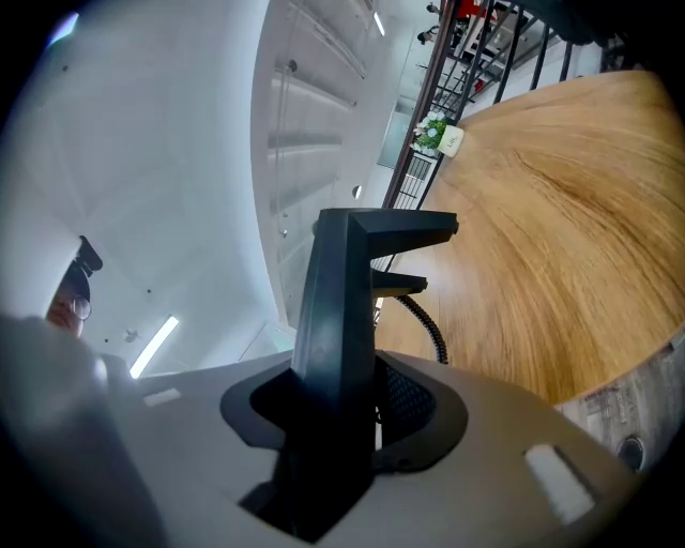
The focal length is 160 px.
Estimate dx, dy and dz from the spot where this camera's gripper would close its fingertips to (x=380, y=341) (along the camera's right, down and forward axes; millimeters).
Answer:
(165, 253, 570)

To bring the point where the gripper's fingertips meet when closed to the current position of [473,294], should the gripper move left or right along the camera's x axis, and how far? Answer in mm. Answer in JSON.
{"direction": "right", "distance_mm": 222}

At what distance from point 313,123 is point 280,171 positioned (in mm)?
1641

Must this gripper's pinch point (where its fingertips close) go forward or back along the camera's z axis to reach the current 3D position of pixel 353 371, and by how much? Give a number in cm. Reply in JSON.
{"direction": "back", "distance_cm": 2.5}

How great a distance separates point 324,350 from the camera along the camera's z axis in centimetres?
8.4

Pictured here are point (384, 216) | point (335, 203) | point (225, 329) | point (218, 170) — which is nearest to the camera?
point (384, 216)

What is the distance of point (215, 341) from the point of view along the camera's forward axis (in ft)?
8.493

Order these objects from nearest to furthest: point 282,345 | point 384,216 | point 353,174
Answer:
point 384,216 → point 282,345 → point 353,174

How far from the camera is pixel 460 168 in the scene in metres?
0.425

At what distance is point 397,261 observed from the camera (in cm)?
103.3

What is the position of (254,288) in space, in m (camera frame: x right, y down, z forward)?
(-1.673, 0.289, 2.760)

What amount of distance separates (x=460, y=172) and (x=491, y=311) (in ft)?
1.630

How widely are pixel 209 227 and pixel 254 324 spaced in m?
2.208

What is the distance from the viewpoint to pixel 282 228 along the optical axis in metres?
3.680

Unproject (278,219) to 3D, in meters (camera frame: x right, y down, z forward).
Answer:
(-1.510, -1.214, 3.464)

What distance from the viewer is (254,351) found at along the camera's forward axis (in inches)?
120.64

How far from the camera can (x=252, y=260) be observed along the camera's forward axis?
7.155 ft

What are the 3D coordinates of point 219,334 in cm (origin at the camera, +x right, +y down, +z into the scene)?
(-250.8, 124.0, 266.9)

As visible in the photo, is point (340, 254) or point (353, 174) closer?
point (340, 254)

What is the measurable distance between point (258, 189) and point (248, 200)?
174mm

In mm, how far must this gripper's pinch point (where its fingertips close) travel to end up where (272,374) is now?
47

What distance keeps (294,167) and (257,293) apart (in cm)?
296.5

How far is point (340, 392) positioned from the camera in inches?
2.93

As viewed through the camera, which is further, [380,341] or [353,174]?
[353,174]

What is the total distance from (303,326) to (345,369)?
0.034 m

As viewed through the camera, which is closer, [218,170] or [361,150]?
[218,170]

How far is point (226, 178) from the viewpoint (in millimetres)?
1362
